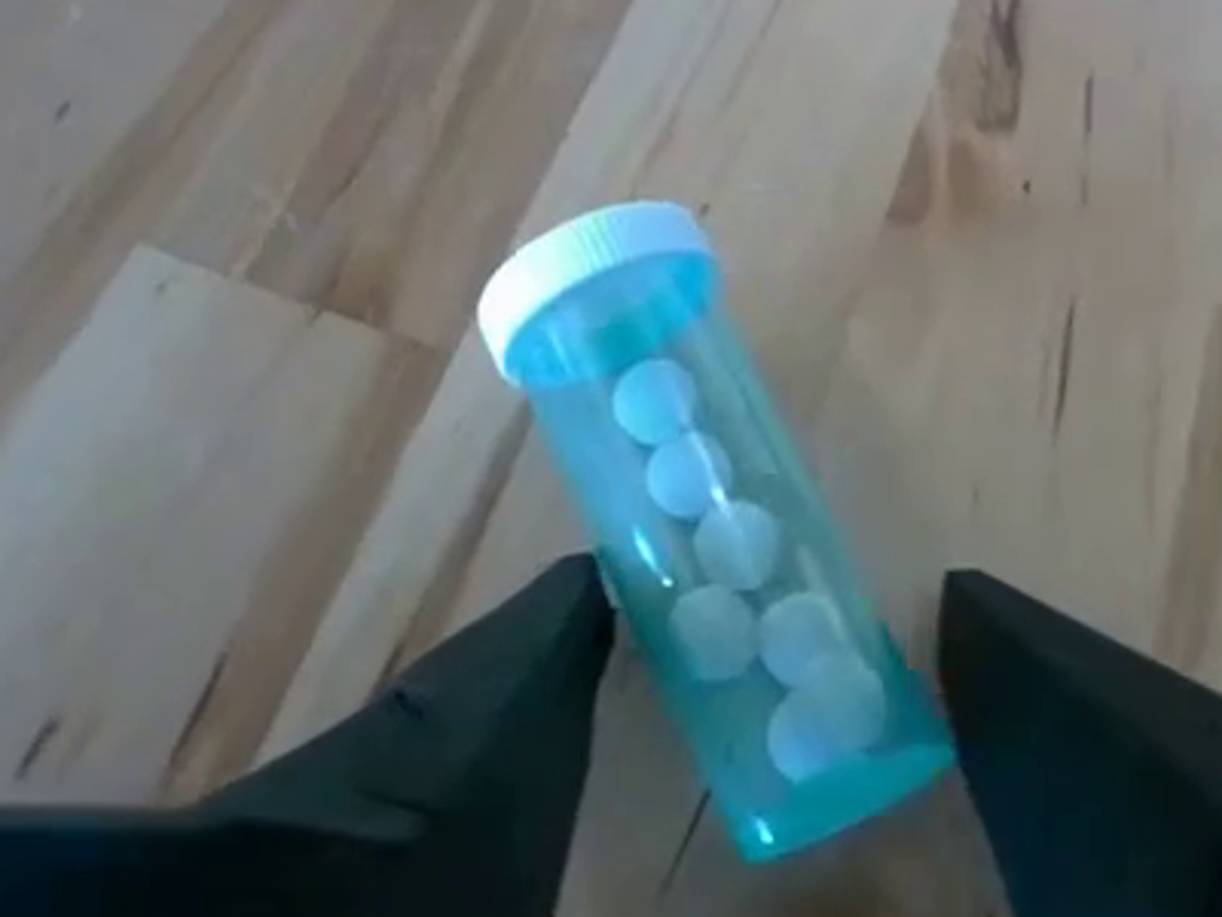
Where along the depth axis is the bottle, counting from the camera? Reply in plain English. Roughly 0.085 m.
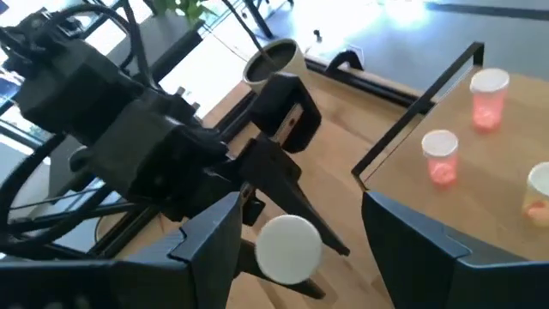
Where along the depth axis is the white cap at (288,244), counting from the camera? Reply in plain English. Roughly 0.100 m.
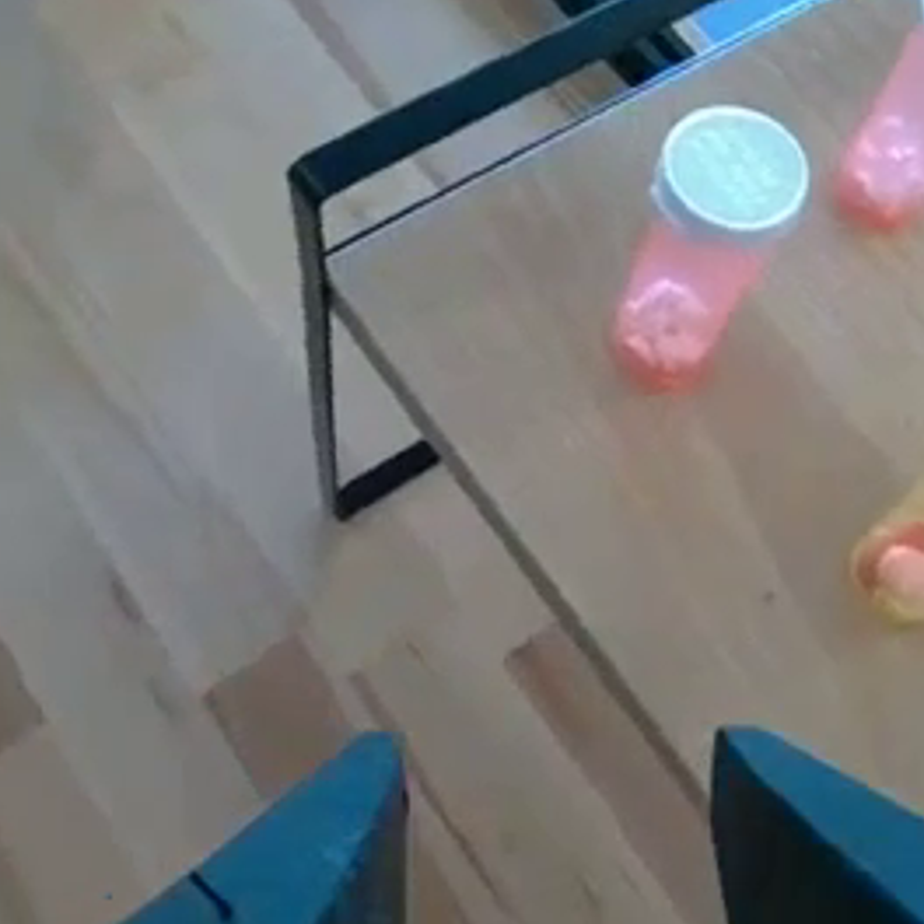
Where along the depth axis is the pink bottle at (733,180), counting from the camera? Reply in plain English. Roughly 0.203 m.
